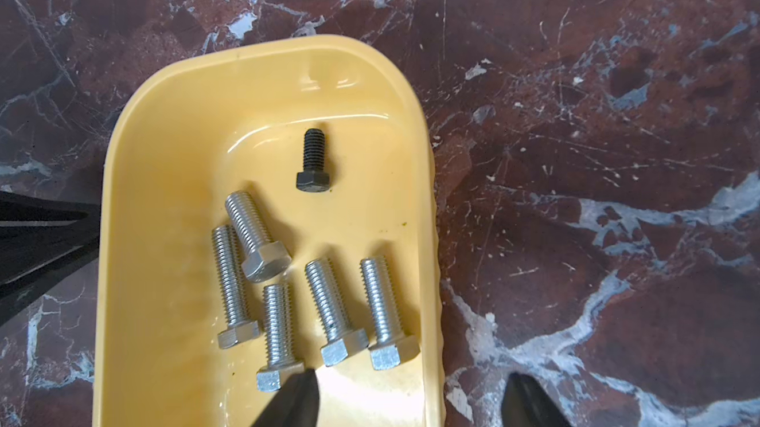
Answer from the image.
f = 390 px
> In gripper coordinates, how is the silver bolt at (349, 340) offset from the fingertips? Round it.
3 centimetres left, 7 centimetres down, 7 centimetres forward
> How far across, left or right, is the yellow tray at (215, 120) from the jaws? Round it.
11 centimetres left
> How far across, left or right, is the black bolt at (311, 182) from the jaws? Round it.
5 centimetres left
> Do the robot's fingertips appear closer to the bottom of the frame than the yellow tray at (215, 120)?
yes
